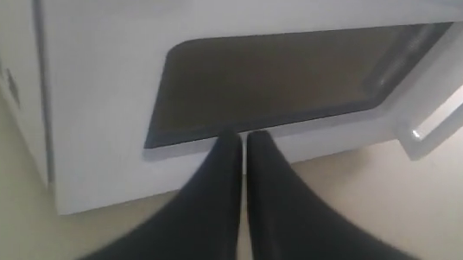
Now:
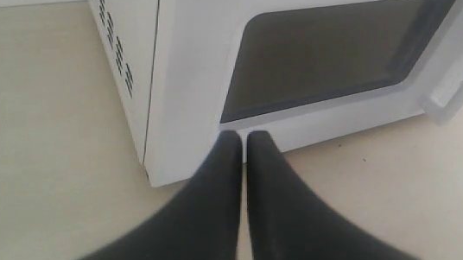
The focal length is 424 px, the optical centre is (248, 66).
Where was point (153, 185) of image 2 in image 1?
[60, 212]
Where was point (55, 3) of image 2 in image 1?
out of view
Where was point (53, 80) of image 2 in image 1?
out of view
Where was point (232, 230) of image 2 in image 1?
on the gripper
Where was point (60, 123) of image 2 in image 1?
out of view
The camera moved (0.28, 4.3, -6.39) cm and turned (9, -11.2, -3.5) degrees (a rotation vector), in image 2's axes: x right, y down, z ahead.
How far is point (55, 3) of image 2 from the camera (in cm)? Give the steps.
Match in image 1: out of view, so can't triangulate
Depth ≈ 57.4 cm
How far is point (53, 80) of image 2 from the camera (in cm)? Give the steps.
Match in image 1: out of view, so can't triangulate
Depth ≈ 47.8 cm
